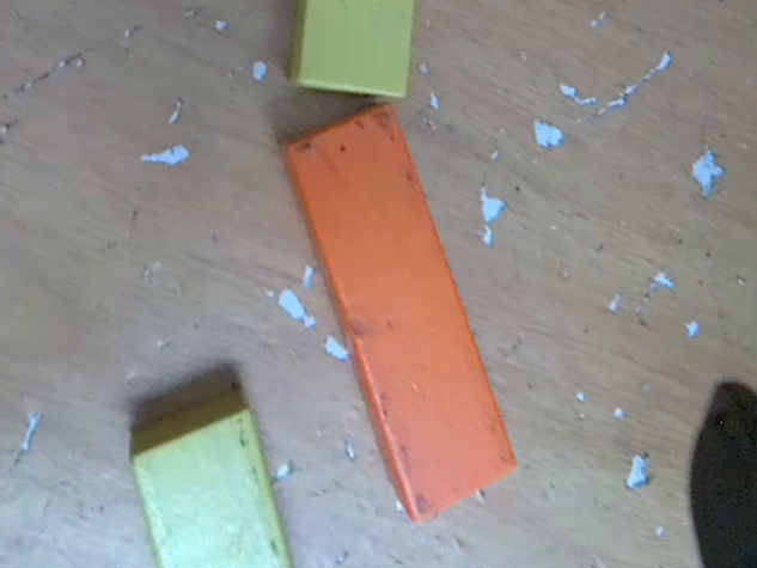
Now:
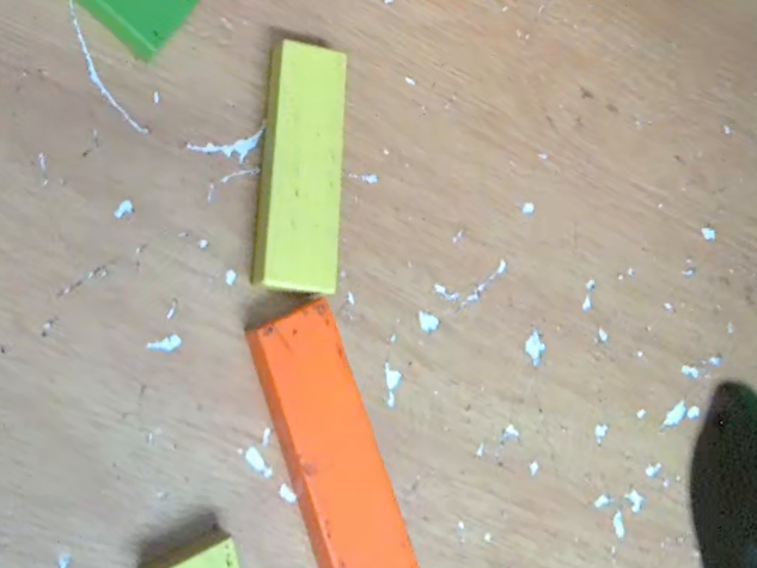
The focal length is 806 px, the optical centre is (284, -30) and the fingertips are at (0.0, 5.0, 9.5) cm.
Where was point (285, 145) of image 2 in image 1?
out of view
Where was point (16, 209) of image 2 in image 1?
out of view
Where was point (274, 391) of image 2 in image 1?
[315, 224]
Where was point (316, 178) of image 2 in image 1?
out of view
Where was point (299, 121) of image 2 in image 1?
out of view
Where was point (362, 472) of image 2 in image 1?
[438, 332]
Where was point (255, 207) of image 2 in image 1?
out of view
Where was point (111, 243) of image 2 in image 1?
[90, 23]
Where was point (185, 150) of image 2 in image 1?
out of view
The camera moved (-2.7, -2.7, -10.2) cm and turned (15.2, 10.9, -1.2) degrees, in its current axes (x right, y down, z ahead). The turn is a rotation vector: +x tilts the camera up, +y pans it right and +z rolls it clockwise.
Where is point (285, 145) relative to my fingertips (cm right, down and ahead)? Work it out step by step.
Same point in image 1: out of view, so can't triangulate
Depth ~ 30.7 cm
Right of the camera ~ 0.0 cm
Down from the camera ~ 6.2 cm
From the fingertips = (right, down, depth) - fingertips = (0.0, 6.2, 30.7) - (0.0, 5.0, 9.5) = (0.0, 1.2, 21.2) cm
Would the fingertips close on that exact spot? no
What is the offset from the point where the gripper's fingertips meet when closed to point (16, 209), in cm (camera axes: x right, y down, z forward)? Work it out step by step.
Same point in image 1: out of view, so can't triangulate
Depth ~ 27.7 cm
Right of the camera ~ -9.3 cm
Down from the camera ~ 7.7 cm
From the fingertips = (right, down, depth) - fingertips = (-9.3, 7.7, 27.7) - (0.0, 5.0, 9.5) = (-9.3, 2.7, 18.2) cm
Would the fingertips close on that exact spot? no
